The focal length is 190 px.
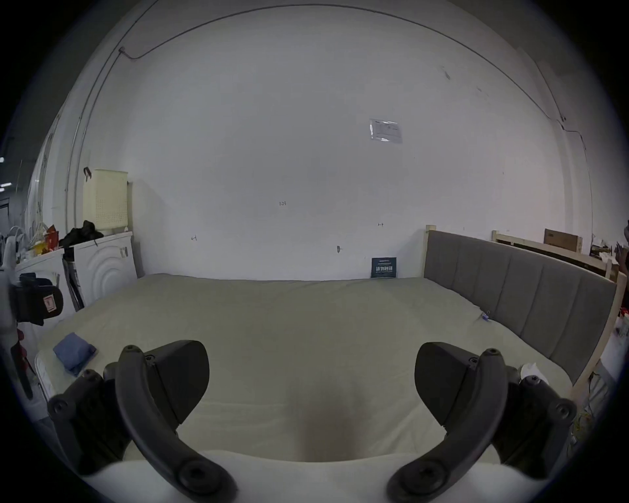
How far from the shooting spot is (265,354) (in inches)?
18.64

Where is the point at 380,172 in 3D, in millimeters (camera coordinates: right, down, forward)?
(414, -501, 1059)

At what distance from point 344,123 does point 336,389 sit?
1304 millimetres

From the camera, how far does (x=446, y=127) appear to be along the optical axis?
0.982m

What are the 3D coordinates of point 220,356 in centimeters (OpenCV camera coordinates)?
(-26.9, 30.1, 43.7)

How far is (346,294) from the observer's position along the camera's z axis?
894mm

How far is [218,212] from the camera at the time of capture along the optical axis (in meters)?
1.080

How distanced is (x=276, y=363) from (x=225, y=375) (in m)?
0.141

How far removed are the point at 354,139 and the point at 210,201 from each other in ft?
3.293

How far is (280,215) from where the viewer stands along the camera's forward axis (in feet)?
3.602

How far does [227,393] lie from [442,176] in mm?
1605

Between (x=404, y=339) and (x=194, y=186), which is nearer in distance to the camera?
(x=404, y=339)

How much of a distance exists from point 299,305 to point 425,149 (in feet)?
4.241

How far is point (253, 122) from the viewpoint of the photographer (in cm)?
96.8

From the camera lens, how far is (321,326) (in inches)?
24.73

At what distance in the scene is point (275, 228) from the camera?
43.78 inches

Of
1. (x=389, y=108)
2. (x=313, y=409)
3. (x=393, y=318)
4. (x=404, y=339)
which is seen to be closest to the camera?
(x=313, y=409)

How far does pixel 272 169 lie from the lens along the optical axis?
1039mm

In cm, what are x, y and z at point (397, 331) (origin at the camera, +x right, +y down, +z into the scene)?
(28.4, 27.2, 56.2)

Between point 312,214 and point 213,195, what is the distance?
0.656m

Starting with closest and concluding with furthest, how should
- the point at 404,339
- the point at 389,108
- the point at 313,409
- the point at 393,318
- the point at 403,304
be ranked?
the point at 313,409 → the point at 404,339 → the point at 393,318 → the point at 403,304 → the point at 389,108

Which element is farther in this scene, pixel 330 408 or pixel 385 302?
pixel 385 302

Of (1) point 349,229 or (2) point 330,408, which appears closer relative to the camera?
(2) point 330,408
